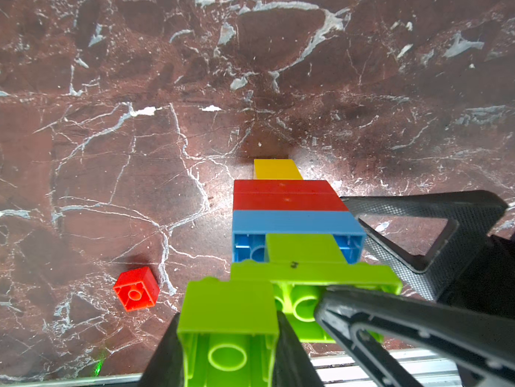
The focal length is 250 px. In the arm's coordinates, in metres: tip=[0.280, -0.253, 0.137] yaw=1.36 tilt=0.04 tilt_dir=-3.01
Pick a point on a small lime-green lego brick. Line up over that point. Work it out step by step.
Small lime-green lego brick: at (228, 327)
Spot straight below the gripper: (229, 322)
Offset right in the image: about -0.001 m
Offset up in the image: about 0.014 m
Image right, in the arm's axes = (cos(yaw), sin(yaw)) = (cos(1.36), sin(1.36)) = (0.209, 0.978)
Image up, in the arm's axes = (-sin(yaw), cos(yaw)) = (-0.978, 0.209)
Move = offset right * image right + offset up * image up = -0.001 * (0.209, 0.978) + 0.014 * (-0.978, 0.209) = (-0.014, 0.002) m
Goal = tip + move = (0.280, -0.253) + (-0.014, 0.002) = (0.266, -0.251) m
Length of the move = sqrt((-0.014)^2 + 0.002^2) = 0.014 m
Lined up before moving (within 0.02 m)? 0.014 < 0.02, so yes
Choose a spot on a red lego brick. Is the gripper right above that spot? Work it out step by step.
Red lego brick: at (136, 288)
Spot straight below the gripper: (229, 322)
Offset right in the image: about -0.093 m
Offset up in the image: about -0.106 m (as if seen from straight overhead; perspective puts the point's pixel above the landing spot)
Image right, in the arm's axes = (cos(yaw), sin(yaw)) = (cos(1.36), sin(1.36)) = (0.209, 0.978)
Image up, in the arm's axes = (-sin(yaw), cos(yaw)) = (-0.978, 0.209)
Move = offset right * image right + offset up * image up = -0.093 * (0.209, 0.978) + (-0.106) * (-0.978, 0.209) = (0.084, -0.113) m
Goal = tip + move = (0.280, -0.253) + (0.084, -0.113) = (0.364, -0.366) m
Length of the move = sqrt(0.084^2 + (-0.113)^2) = 0.141 m
Lined up (within 0.02 m)? 0.141 >= 0.02, so no
